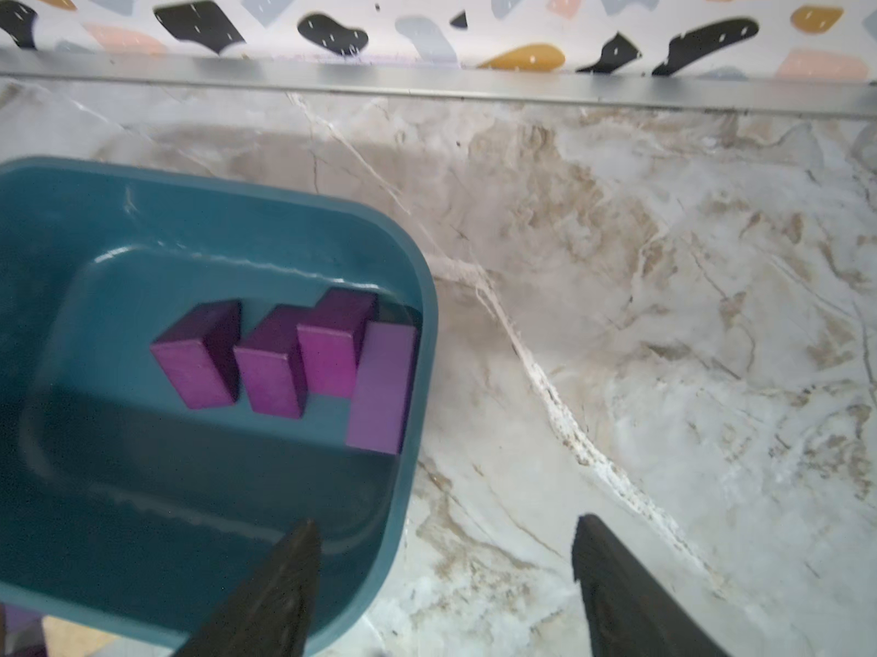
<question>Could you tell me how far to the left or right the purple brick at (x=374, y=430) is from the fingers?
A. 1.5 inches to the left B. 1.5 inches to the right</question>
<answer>A.</answer>
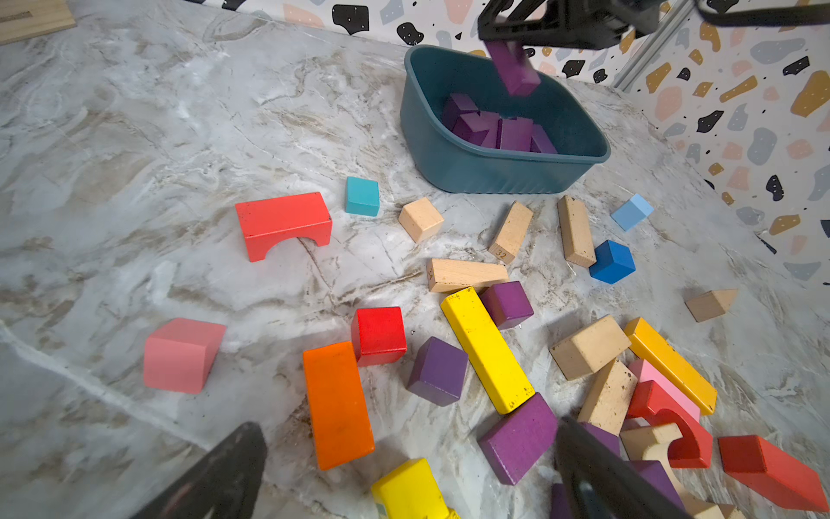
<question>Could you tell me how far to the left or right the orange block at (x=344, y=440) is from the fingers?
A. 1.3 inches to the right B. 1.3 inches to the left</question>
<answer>B.</answer>
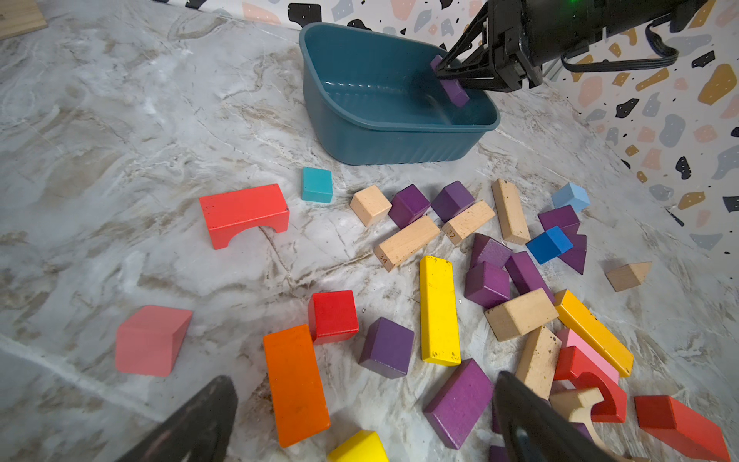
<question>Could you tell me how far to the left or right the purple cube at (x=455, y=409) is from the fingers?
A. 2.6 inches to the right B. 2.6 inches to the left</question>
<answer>A.</answer>
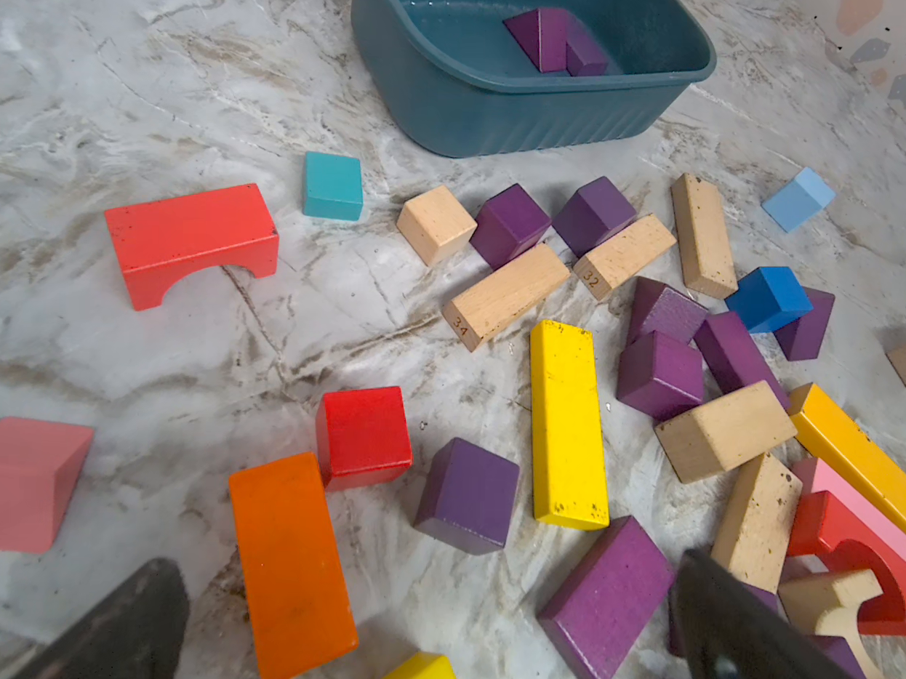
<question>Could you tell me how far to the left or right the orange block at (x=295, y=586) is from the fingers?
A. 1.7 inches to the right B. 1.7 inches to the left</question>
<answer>B.</answer>
